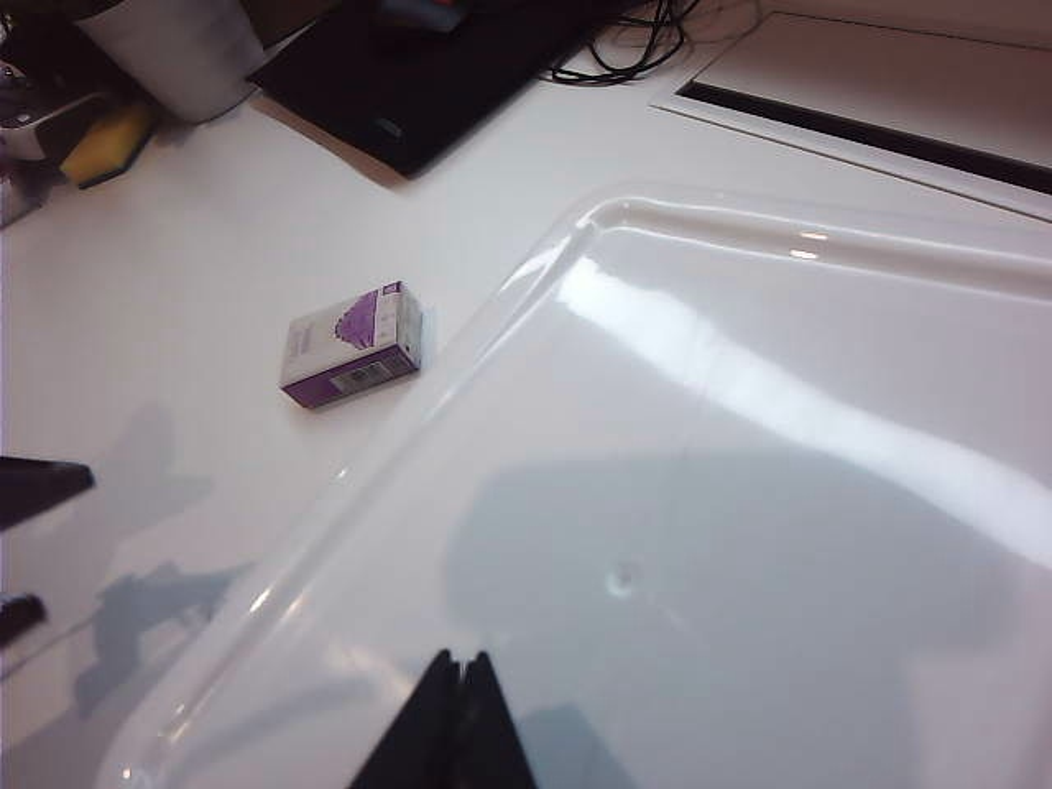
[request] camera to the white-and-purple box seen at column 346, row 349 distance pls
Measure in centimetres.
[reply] The range from the camera to the white-and-purple box seen at column 346, row 349 is 40 centimetres.
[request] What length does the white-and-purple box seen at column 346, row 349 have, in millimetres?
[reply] Based on the photo, the length of the white-and-purple box seen at column 346, row 349 is estimated at 82 millimetres.
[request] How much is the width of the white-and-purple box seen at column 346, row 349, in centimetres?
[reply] The white-and-purple box seen at column 346, row 349 has a width of 5 centimetres.
